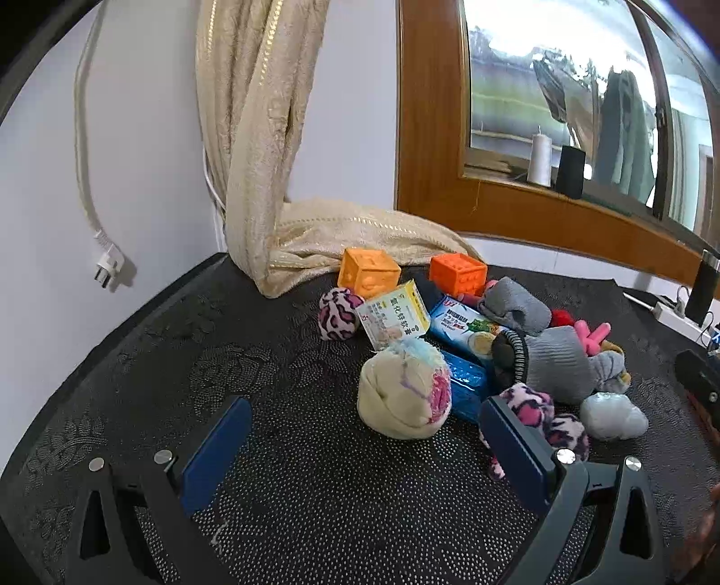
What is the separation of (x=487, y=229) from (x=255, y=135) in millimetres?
414

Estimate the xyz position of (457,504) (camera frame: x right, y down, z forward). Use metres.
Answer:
(0.058, 0.117, 0.137)

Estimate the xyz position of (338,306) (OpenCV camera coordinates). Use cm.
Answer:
(-2.5, -1.0, 27.1)

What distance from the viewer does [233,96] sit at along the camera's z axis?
25.5 centimetres

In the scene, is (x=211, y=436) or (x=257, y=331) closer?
(x=211, y=436)

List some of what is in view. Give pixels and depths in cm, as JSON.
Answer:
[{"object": "black patterned table mat", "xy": [189, 360], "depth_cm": 24.5}, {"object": "beige curtain", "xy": [266, 134], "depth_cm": 24.0}]

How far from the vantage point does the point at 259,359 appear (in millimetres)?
254

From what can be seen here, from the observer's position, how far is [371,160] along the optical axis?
434 mm

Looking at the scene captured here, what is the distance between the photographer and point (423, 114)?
0.371m

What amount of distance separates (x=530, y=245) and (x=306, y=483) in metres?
0.538

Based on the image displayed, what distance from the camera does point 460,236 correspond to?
0.474 m

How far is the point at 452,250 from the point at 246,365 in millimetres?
388

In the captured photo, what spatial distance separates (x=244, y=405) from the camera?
0.329 ft

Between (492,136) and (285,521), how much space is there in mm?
743

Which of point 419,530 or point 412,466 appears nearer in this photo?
point 419,530

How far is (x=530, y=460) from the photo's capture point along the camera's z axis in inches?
2.55

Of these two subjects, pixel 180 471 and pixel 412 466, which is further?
pixel 412 466

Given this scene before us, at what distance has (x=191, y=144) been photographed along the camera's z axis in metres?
0.376
